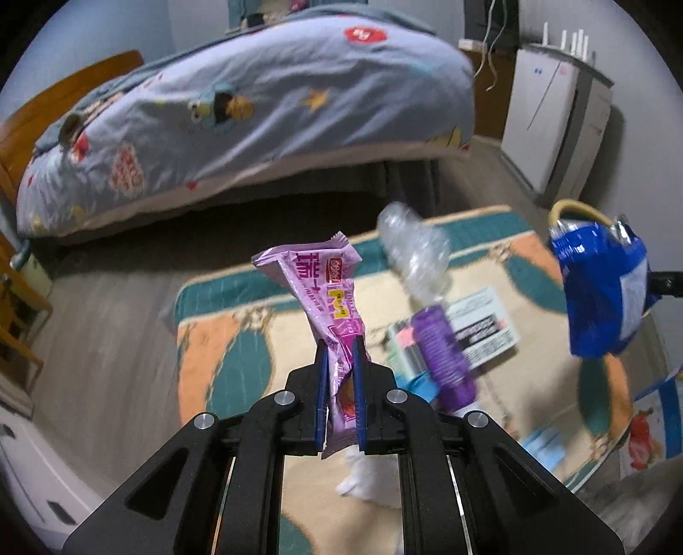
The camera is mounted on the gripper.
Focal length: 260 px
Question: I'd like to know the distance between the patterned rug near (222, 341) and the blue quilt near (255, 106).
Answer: 41.5 centimetres

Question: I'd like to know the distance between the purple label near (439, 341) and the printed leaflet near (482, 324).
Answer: 7.0 centimetres

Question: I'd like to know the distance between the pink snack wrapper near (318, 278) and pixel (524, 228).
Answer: 36.4 centimetres

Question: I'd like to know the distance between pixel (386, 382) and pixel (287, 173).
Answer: 46.4 centimetres

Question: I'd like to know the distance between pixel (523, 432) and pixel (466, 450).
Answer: 20.6 centimetres

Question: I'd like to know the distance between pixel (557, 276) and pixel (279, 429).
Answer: 38.7 centimetres

